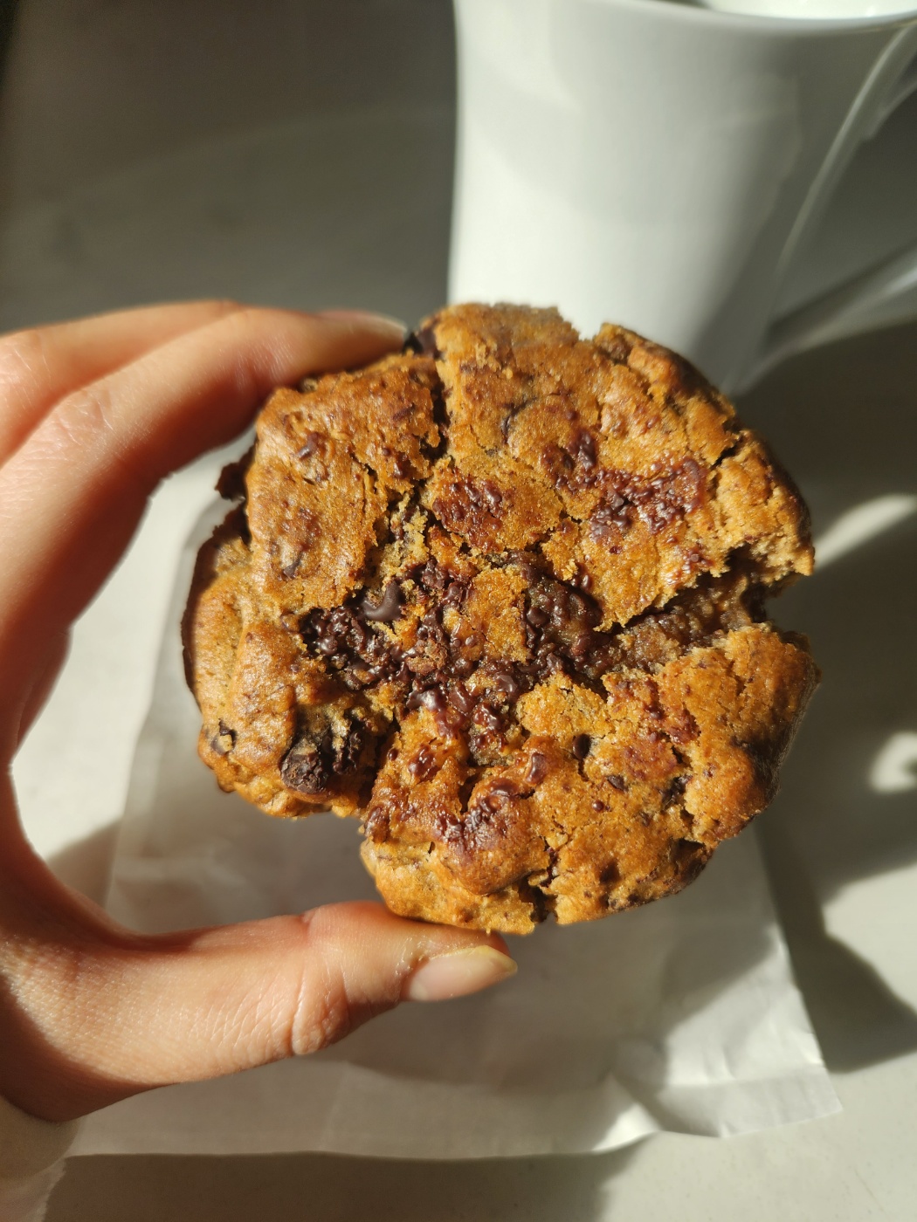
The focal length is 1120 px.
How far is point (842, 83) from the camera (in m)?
0.169
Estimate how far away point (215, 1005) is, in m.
0.156
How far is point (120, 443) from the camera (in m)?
0.181
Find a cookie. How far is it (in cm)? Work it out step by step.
Location: (507, 619)
Opposite edges: (224, 491), (791, 731)
Size in the image = sqrt((791 - 224)^2 + (731 - 491)^2) = 616 px
Physical size ≈ 8.2 cm
Distance from the camera = focal length * physical size / size in the image = 1120 * 8.2 / 616 = 14.9 cm
